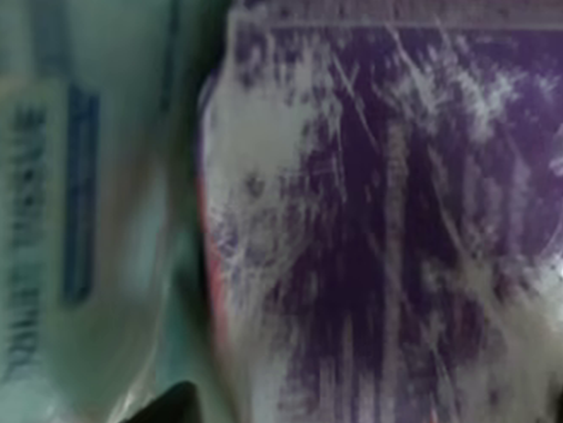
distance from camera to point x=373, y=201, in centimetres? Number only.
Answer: 8.0
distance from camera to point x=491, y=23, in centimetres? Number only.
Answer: 7.7
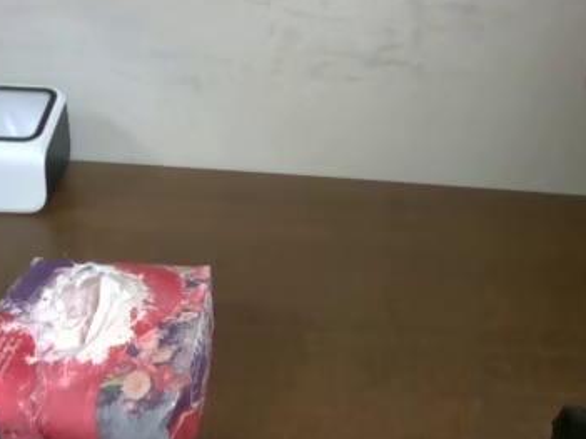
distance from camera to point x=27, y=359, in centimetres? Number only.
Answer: 25.5
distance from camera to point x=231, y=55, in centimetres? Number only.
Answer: 57.2
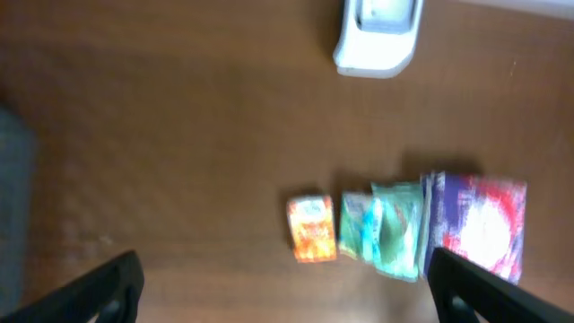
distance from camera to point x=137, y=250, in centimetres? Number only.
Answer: 36.8
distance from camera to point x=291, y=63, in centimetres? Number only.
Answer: 39.7
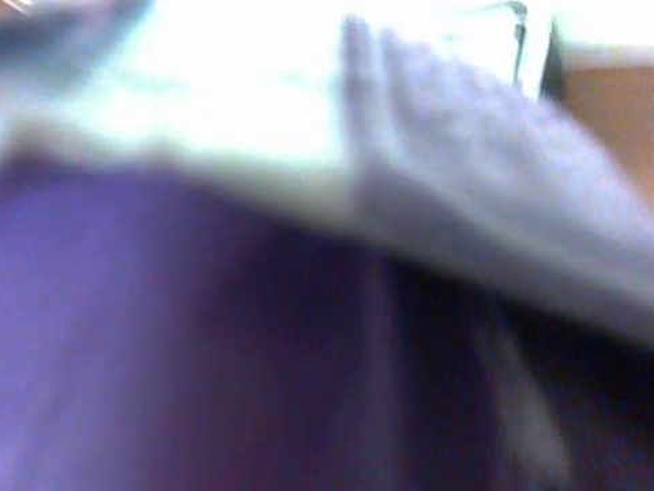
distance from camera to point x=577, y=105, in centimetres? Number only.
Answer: 31.3
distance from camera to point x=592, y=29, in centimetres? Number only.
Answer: 30.4
